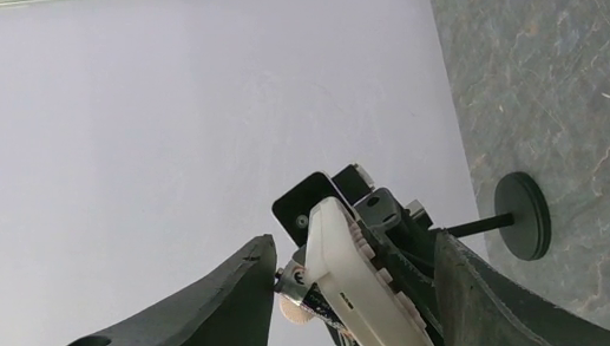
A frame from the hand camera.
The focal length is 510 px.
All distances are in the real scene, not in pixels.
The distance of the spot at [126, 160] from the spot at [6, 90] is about 8.4 in.
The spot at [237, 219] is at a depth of 32.7 in.
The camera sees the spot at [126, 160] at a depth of 32.9 in.
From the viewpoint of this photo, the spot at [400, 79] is 34.8 in away.
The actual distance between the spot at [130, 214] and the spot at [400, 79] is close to 19.5 in.
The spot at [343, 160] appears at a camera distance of 33.6 in.
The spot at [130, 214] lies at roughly 32.4 in from the camera.
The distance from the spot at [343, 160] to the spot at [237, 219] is 7.8 in.
